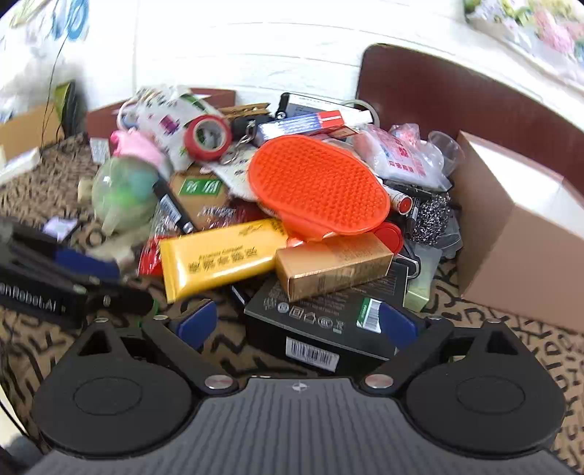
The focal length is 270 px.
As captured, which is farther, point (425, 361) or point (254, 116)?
point (254, 116)

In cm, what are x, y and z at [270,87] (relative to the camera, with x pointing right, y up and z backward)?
(-6.3, 31.5, -52.0)

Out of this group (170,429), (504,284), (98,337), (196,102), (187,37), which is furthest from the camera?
(187,37)

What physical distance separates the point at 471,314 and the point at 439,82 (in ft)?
1.291

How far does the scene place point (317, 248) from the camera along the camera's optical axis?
7.49 inches

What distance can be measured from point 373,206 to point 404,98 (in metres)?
0.347

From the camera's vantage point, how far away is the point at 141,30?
0.511 meters

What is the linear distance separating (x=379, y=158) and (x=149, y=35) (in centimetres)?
72.9

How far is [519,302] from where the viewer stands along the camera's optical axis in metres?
0.217

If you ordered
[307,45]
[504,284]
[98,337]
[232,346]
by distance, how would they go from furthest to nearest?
[307,45] > [504,284] > [232,346] > [98,337]

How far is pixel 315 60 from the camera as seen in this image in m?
0.459

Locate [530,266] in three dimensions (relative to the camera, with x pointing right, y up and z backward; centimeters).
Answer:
(22.4, -3.0, -19.4)

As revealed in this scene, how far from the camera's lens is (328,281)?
180mm

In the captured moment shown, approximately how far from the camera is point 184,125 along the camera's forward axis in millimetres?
251

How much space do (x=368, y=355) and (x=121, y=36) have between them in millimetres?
988

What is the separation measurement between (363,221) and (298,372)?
0.387 ft

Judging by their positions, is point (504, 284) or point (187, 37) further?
point (187, 37)

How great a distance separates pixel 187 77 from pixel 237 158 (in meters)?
0.492

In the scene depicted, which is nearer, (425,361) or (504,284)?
(425,361)

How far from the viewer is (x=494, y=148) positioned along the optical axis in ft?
1.272

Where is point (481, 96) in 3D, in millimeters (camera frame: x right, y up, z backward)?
(328, 252, -363)

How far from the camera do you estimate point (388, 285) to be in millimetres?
197

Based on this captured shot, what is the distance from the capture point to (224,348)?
0.607 ft
